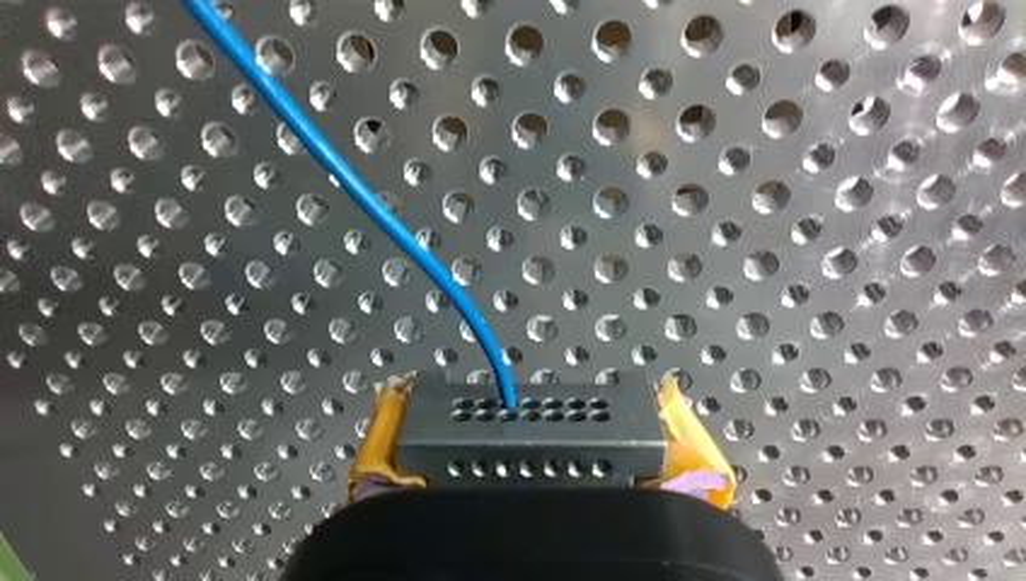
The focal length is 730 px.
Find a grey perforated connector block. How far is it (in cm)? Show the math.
Pixel: (579, 439)
Opposite edges: (402, 429), (661, 429)
Apparent span = 661 − 402 = 259 px
Physical span ≈ 4.0 cm
Distance = focal length × physical span / apparent span = 730 × 4.0 / 259 = 11.3 cm
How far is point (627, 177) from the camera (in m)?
0.19
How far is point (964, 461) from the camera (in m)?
0.23
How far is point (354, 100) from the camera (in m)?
0.18
